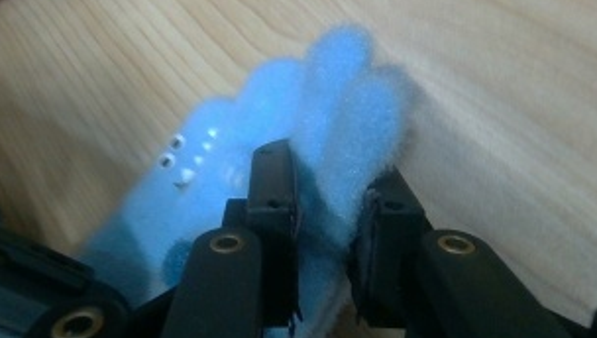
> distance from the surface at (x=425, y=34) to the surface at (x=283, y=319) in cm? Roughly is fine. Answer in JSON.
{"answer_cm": 11}
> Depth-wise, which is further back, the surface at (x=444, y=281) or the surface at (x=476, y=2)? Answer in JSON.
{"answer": "surface at (x=476, y=2)"}
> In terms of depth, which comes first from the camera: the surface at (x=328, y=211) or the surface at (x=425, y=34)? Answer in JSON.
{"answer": "surface at (x=328, y=211)"}
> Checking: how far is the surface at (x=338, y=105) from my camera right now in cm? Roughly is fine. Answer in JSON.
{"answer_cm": 9}
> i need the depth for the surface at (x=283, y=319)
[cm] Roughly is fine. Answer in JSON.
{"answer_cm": 8}
